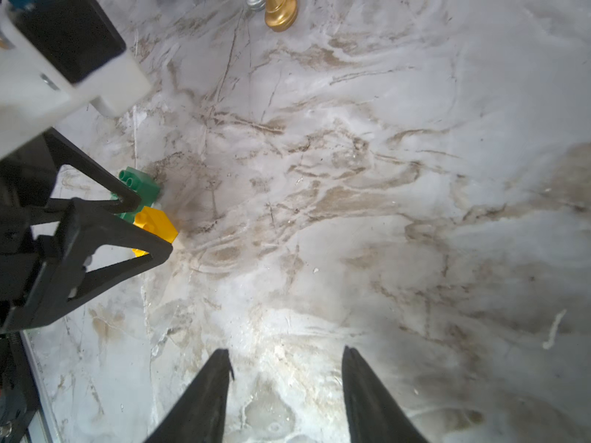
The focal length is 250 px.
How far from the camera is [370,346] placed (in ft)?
0.455

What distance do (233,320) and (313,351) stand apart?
6.1 cm

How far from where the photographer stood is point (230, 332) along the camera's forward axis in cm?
17.6

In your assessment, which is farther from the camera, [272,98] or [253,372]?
[272,98]

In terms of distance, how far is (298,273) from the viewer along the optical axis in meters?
0.163

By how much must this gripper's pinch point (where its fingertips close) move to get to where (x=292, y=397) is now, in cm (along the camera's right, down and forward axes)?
(0.1, 4.9, 5.5)

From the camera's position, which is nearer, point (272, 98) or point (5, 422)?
point (272, 98)

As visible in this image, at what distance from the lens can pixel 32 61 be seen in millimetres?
87

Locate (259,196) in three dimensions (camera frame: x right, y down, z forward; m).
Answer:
(-0.028, -0.018, 0.187)

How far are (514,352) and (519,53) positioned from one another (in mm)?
142

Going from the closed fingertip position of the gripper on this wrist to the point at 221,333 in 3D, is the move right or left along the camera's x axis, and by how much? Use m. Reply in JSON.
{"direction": "left", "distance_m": 0.051}

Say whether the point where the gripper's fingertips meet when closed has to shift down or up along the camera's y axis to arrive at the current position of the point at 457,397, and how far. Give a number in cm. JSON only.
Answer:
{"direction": "down", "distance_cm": 2.7}

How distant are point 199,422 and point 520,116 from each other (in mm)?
184

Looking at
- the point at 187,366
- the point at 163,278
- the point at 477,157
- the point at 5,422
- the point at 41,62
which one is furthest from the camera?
the point at 5,422

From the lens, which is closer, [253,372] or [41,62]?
[41,62]

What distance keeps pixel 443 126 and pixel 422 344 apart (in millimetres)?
112

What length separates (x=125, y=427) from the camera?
0.198 metres

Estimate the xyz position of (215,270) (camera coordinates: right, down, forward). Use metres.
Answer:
(-0.063, 0.035, 0.191)

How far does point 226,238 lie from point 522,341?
0.584ft

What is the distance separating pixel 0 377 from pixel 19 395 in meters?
0.048

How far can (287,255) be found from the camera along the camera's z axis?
169 mm

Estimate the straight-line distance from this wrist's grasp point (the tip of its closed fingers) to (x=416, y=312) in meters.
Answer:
0.077

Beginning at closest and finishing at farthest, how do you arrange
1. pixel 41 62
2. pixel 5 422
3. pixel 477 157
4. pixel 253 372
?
1. pixel 41 62
2. pixel 477 157
3. pixel 253 372
4. pixel 5 422

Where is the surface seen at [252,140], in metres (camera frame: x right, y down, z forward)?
(-0.035, -0.061, 0.199)

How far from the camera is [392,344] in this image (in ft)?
0.442

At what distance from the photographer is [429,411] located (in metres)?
0.124

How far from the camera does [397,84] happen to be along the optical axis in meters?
0.160
